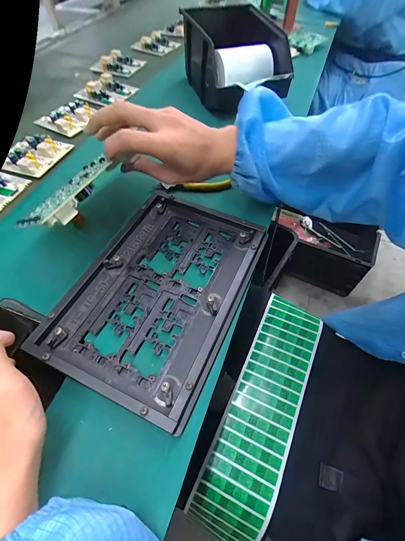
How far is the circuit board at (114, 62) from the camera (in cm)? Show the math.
Edges: (90, 69), (146, 61)
Physical size ≈ 13.2 cm
Size in pixels = √((146 − 90)² + (69 − 61)²) = 57 px
Focal length ≈ 280 px
Depth = focal length × physical size ÷ size in pixels = 280 × 13.2 ÷ 57 = 64.8 cm
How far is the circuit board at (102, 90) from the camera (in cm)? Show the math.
Edges: (74, 96), (138, 89)
Physical size ≈ 13.5 cm
Size in pixels = √((138 − 74)² + (96 − 89)²) = 64 px
Depth = focal length × physical size ÷ size in pixels = 280 × 13.5 ÷ 64 = 59.1 cm
